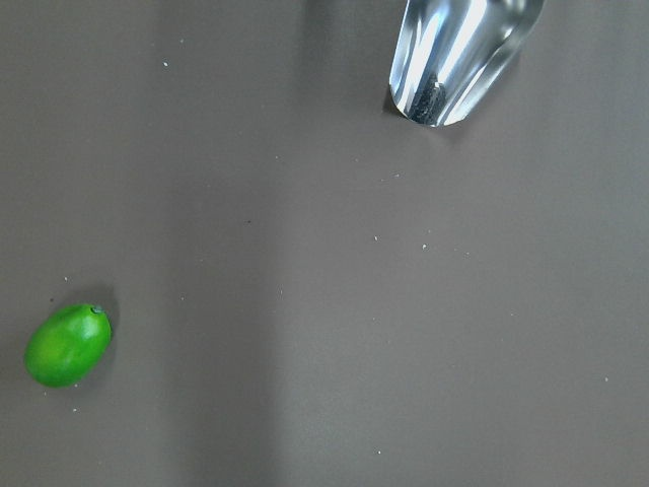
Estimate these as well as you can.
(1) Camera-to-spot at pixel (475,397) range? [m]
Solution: 0.39 meters.
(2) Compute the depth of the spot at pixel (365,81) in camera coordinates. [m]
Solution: 0.38 meters.
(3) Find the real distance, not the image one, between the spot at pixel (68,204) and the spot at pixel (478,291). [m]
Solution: 0.35 meters.
